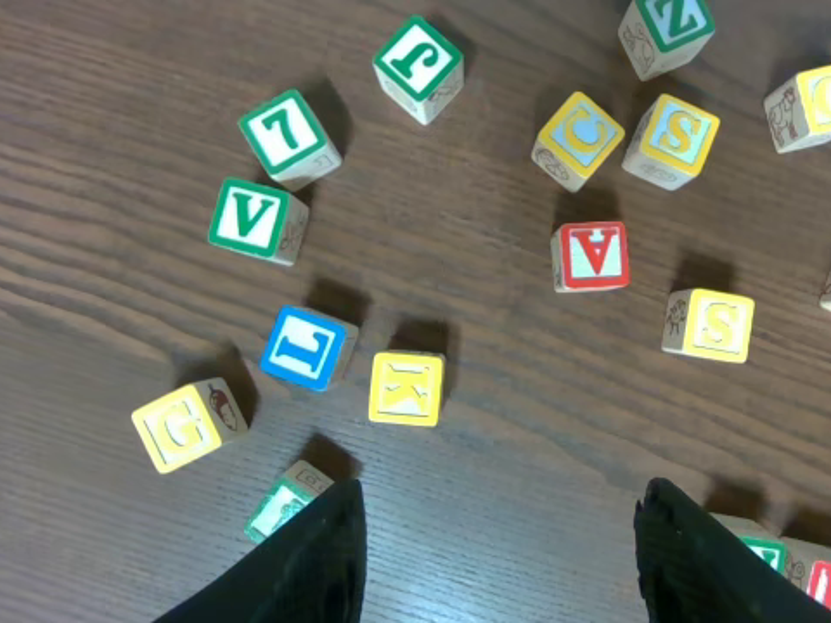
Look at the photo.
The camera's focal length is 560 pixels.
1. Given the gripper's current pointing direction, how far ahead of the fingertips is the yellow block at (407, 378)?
136 millimeters
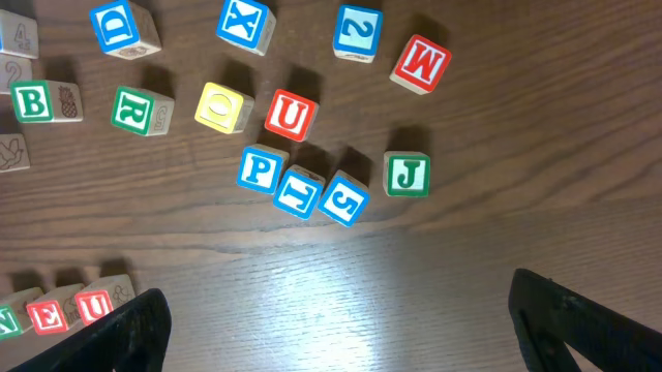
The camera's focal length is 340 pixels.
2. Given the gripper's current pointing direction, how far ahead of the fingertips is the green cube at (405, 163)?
155 millimeters
